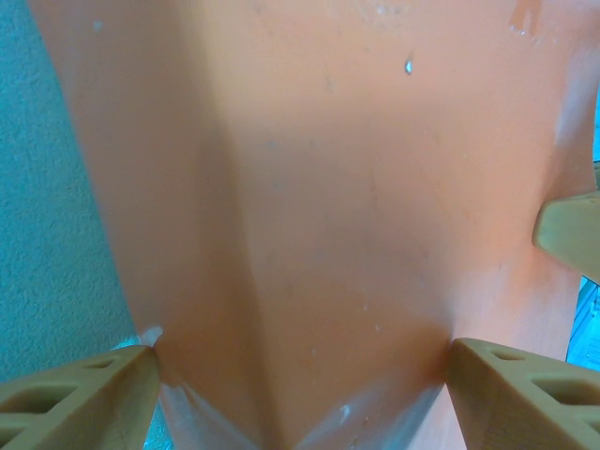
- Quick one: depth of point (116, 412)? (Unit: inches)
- 2.9 in
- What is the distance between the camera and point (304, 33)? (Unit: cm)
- 6.4 cm
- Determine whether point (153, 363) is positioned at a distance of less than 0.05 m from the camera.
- no
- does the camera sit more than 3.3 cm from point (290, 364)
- yes
